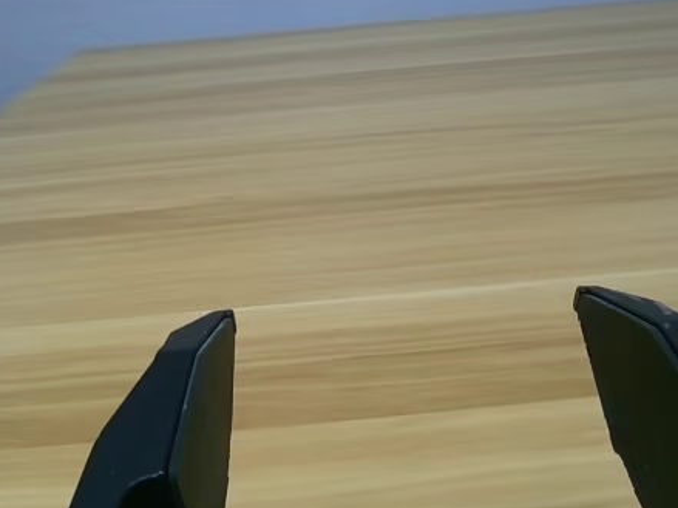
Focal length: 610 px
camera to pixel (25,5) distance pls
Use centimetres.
67.6
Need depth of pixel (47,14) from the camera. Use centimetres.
68.0
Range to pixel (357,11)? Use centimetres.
68.1
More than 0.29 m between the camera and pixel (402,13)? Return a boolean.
true
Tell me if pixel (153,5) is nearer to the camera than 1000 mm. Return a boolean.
true
